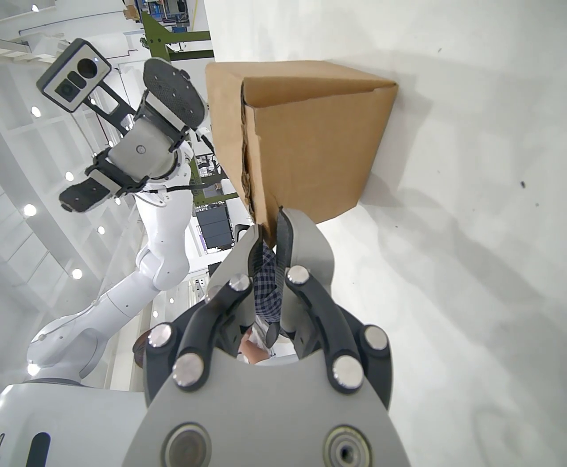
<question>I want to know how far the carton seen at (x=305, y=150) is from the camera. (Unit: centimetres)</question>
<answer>That's 9.9 centimetres.</answer>
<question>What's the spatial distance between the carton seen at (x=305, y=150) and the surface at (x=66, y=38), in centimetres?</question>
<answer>About 658.8 centimetres apart.</answer>
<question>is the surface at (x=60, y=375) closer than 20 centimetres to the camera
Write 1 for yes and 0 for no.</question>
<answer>0</answer>
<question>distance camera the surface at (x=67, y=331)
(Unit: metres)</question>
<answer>Maybe 0.430 metres.</answer>
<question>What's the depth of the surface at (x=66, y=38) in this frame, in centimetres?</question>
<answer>It's roughly 366.0 centimetres from the lens.</answer>
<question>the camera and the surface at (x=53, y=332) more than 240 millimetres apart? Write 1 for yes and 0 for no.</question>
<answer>1</answer>
